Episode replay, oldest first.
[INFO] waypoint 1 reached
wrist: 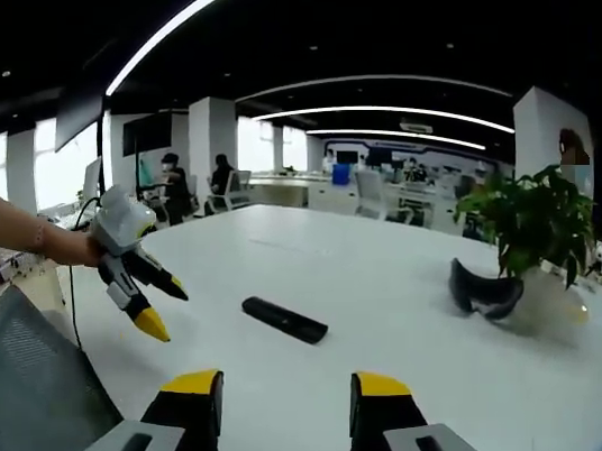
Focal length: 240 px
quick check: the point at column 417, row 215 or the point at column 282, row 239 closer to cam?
The point at column 282, row 239

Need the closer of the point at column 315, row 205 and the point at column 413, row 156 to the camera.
The point at column 315, row 205

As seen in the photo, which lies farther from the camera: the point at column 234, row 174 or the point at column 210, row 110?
The point at column 210, row 110

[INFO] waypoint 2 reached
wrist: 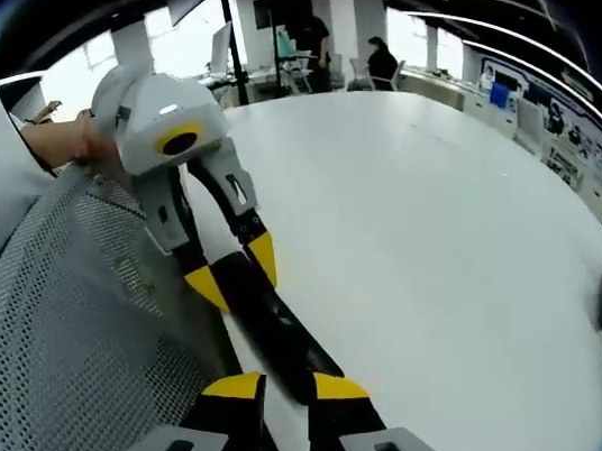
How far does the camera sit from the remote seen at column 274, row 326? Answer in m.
Approx. 0.16 m

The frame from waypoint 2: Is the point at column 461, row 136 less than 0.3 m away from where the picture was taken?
No

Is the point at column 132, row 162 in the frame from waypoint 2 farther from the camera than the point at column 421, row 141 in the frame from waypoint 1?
No

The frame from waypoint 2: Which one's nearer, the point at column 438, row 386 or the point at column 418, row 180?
The point at column 438, row 386

